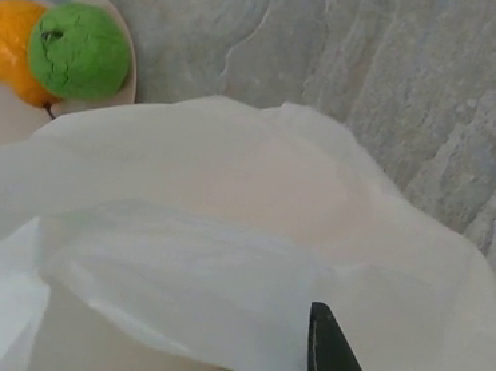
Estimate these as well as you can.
To grab the yellow fruit located at <0, 30> from the side while staying clear of the green fruit located at <80, 56>, approach from its right or left side, camera's view?

Left

Which way should the green fruit located at <80, 56> slide to get closer to the centre of the photo, right or left?

Right

